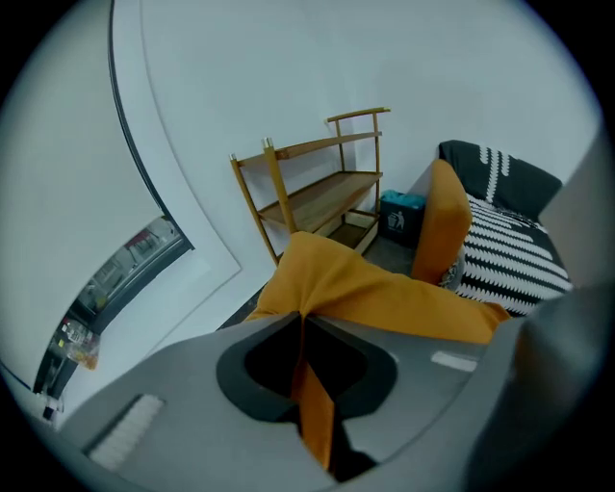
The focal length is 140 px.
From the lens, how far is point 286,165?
0.614 m

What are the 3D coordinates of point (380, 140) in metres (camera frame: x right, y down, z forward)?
(0.453, -0.653, 0.724)

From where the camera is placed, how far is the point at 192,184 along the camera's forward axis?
36.6cm

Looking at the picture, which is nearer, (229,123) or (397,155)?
(229,123)

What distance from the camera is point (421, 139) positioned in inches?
22.70

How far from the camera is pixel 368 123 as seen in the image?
0.697 metres

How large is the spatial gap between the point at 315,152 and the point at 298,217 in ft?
1.504

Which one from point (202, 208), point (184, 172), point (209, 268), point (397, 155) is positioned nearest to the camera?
point (184, 172)

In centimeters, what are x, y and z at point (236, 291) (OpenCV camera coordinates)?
(-32.4, 20.7, 60.6)

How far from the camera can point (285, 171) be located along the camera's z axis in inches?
24.55

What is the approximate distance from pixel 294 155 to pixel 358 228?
85.1 cm

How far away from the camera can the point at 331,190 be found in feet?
2.205

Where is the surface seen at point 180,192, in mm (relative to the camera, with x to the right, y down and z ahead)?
(-376, -160, 332)

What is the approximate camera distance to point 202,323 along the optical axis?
0.508 metres

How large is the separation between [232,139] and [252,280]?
0.602 m

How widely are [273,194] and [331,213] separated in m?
0.298

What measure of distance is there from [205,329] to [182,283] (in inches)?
9.79

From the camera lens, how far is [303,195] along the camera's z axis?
2.166 feet

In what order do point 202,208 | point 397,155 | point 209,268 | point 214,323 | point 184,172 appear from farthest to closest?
point 397,155, point 214,323, point 209,268, point 202,208, point 184,172

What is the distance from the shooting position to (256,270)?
66.4cm

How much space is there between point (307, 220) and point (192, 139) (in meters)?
0.457

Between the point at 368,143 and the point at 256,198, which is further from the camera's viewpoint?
the point at 368,143

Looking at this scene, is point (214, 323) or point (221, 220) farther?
point (214, 323)
